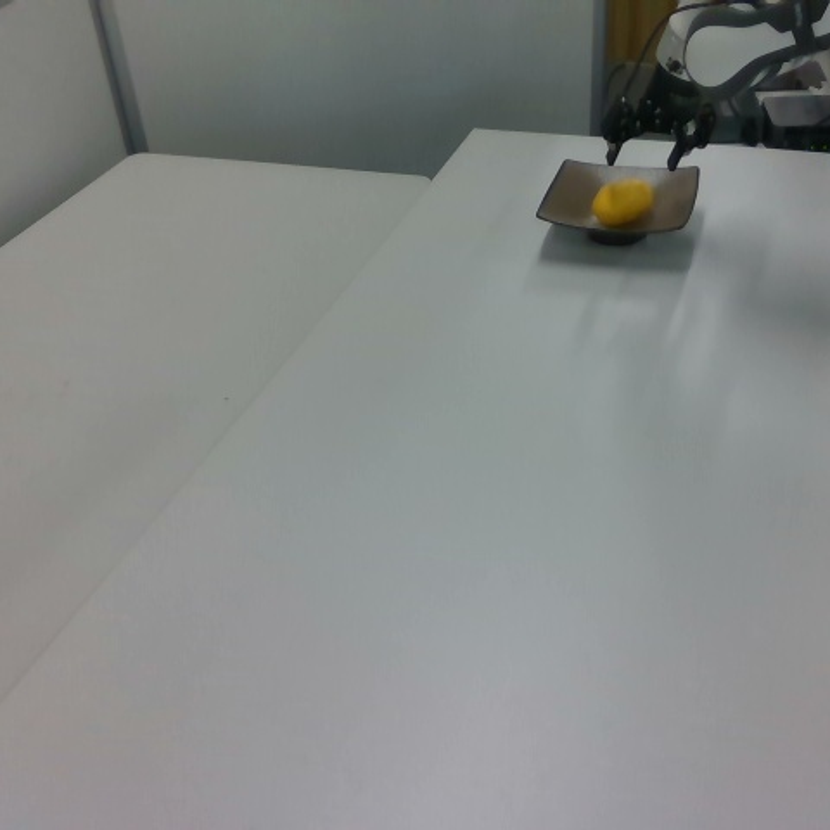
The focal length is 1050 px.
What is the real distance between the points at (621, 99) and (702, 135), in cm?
13.4
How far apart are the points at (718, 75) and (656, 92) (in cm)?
19.9
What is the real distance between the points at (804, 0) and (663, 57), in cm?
26.2
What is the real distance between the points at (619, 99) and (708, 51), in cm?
23.7
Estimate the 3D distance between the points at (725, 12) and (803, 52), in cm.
11.1
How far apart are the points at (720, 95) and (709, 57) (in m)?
0.05
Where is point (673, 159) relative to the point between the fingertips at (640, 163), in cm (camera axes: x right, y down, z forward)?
4.6, -0.4, -0.3
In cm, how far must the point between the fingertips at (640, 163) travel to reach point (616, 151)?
5.5
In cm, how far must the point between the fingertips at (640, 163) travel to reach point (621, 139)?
7.0
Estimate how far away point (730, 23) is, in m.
1.17
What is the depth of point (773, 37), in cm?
113.7
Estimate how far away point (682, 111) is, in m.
1.39
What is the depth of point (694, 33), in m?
1.20
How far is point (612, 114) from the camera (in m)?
1.43
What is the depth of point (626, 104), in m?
1.41
